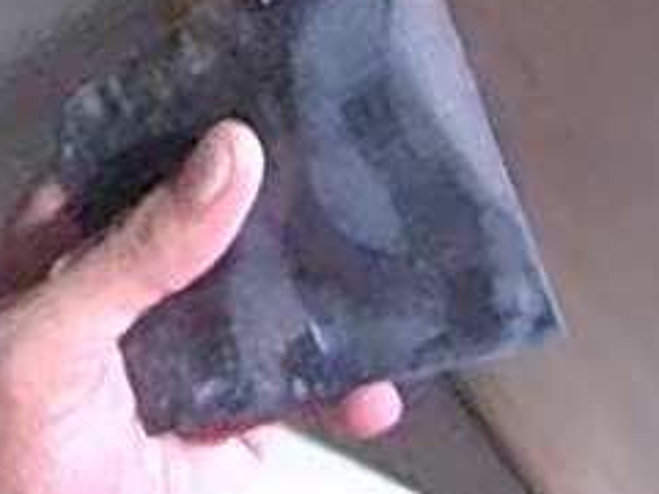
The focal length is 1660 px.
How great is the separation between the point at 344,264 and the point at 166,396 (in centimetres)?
5.2

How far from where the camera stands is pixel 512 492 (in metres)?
1.592

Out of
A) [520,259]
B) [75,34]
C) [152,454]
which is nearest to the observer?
[520,259]

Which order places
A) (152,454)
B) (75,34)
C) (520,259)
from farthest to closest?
(75,34), (152,454), (520,259)

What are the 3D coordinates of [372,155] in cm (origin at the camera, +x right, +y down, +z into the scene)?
(0.9, -1.9, 34.7)

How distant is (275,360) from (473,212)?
55mm

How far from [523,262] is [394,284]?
2.8cm

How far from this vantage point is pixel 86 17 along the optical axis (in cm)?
136.7

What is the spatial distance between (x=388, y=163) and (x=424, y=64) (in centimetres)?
2.2

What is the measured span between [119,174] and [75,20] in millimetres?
1022

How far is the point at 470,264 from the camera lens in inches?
13.20

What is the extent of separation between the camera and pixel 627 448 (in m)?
1.277

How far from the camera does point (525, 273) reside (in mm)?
331

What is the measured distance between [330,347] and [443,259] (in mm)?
32

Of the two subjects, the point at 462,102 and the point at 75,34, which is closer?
the point at 462,102

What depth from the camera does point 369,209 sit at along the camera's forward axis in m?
0.347

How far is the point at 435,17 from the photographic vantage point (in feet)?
1.110

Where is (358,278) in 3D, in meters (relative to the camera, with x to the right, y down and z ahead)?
(0.006, 0.007, 0.349)

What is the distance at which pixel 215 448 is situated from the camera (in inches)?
15.59

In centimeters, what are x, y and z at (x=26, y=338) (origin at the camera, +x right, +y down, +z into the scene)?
(-6.4, 1.9, 34.9)

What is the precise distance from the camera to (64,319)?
349 millimetres

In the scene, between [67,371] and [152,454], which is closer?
[67,371]
